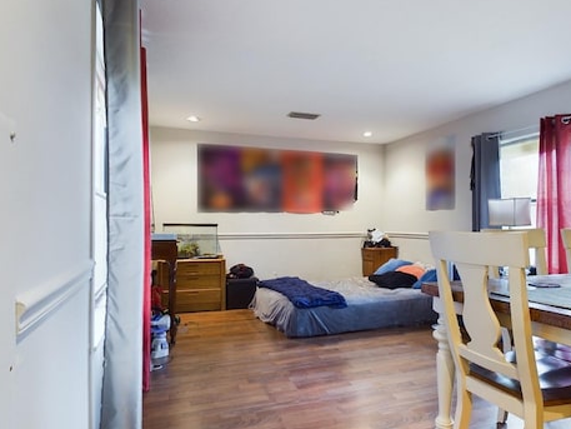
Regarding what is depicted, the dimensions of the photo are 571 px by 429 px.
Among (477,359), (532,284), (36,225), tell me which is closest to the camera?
(36,225)

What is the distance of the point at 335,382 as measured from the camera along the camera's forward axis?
8.81 feet

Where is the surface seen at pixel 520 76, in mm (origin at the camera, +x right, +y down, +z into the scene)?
(1961, -1144, 3370)

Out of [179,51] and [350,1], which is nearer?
[350,1]

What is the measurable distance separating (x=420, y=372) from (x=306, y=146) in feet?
12.7

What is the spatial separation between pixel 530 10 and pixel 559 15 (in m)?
0.20

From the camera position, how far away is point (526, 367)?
48.7 inches

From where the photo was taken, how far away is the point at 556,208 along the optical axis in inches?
137

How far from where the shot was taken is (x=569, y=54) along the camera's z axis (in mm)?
2890

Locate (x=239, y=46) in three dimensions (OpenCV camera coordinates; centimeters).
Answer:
(-31, -117, 304)

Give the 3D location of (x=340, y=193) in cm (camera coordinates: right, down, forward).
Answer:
(83, -31, 618)

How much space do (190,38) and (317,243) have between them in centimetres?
372

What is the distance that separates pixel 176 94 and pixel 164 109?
0.60 meters

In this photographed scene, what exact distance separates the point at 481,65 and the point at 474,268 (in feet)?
7.78

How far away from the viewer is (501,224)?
3.70m

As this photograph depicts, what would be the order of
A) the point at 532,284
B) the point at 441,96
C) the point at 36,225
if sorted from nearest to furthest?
the point at 36,225, the point at 532,284, the point at 441,96

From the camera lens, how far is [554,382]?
4.53 ft

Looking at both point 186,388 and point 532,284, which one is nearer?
point 532,284

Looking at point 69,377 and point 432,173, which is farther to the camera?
point 432,173

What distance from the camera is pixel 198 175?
18.6 feet

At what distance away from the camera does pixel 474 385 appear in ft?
5.02

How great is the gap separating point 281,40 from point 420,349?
2564 mm

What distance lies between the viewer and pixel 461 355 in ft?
5.15
